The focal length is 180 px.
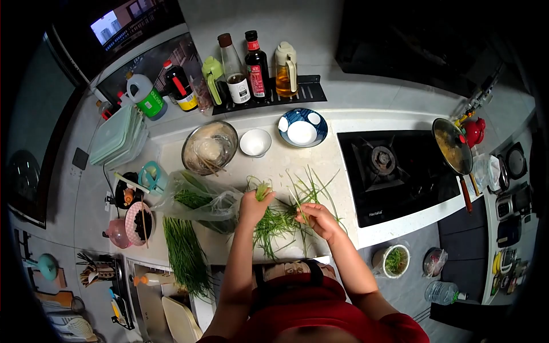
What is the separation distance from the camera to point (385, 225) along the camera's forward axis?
600mm

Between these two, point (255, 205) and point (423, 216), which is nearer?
point (255, 205)

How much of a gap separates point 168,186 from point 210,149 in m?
0.26

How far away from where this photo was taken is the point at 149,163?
70.9 cm

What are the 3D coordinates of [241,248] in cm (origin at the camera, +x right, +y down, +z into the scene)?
(-7.6, 17.5, 37.7)

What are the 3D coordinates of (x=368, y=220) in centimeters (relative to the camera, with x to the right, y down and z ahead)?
(37.3, 18.9, 61.3)

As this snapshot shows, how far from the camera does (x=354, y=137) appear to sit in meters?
0.73

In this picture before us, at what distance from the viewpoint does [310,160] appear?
2.413ft

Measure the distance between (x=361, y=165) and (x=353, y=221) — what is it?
0.25 m

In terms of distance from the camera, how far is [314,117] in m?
0.74

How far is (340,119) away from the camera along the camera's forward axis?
77.5 cm

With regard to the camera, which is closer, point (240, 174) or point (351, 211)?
point (351, 211)

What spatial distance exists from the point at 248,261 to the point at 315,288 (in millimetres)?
186

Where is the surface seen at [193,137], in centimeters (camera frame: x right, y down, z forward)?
(-37.8, -16.7, 74.7)

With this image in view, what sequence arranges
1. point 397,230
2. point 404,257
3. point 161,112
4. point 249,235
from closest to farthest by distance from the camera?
point 249,235 < point 397,230 < point 161,112 < point 404,257

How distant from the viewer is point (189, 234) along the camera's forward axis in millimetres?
622

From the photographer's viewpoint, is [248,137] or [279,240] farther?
[248,137]

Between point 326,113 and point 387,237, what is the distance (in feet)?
2.01

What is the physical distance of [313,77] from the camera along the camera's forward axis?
1.885 feet

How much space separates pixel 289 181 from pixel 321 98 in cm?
34.3

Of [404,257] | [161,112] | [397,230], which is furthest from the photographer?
[404,257]

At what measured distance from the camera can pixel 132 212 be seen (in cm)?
62.0

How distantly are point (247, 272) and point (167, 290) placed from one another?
79.5 cm
